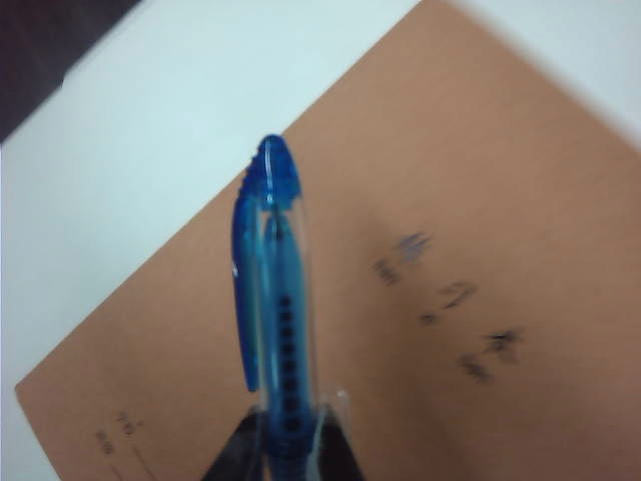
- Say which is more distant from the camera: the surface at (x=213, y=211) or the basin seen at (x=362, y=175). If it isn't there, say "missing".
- missing
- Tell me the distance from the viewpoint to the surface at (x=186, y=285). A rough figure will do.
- The surface at (x=186, y=285) sits about 189 millimeters away.
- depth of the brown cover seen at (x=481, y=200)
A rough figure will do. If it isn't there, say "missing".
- Roughly 165 millimeters.
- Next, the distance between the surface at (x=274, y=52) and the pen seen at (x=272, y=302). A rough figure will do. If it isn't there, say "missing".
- About 149 millimeters.
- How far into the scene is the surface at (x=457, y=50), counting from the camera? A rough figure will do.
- It's about 177 millimeters away.
